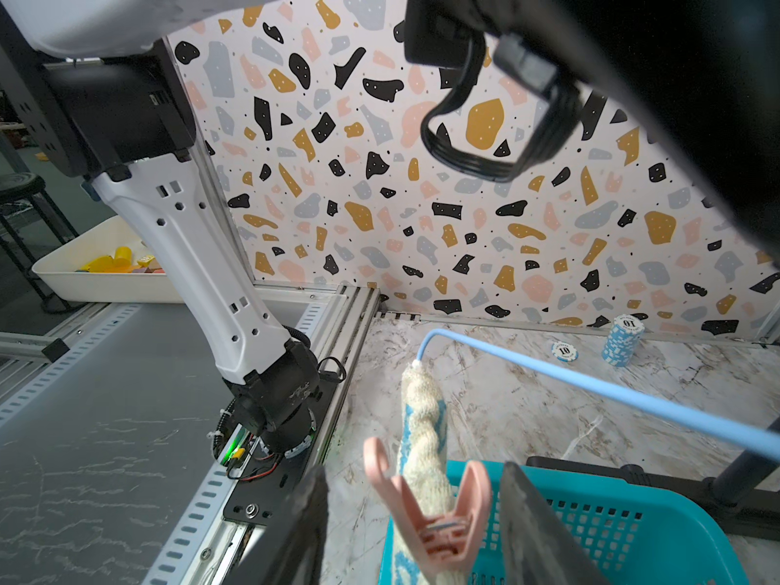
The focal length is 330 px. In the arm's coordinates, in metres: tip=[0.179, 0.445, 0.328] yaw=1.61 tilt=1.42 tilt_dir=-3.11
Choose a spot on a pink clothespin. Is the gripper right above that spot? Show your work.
Pink clothespin: pixel (442, 539)
Going straight down, the gripper lands at: (416, 500)
Gap right in the image ~ 0.009 m
Gap up in the image ~ -0.005 m
Image right, in the arm's axes = (cos(yaw), sin(yaw)) = (cos(1.61), sin(1.61)) = (-0.039, 0.999)
Image up, in the arm's axes = (-sin(yaw), cos(yaw)) = (-0.999, -0.039)
Move = gap right * image right + gap up * image up = 0.009 * (-0.039, 0.999) + (-0.005) * (-0.999, -0.039) = (0.005, 0.009) m
Target = tip + move = (0.179, 0.445) + (0.005, 0.009) = (0.184, 0.454) m
Length of the move = sqrt(0.005**2 + 0.009**2) = 0.010 m
Lined up (within 0.02 m)? 0.010 < 0.02, so yes
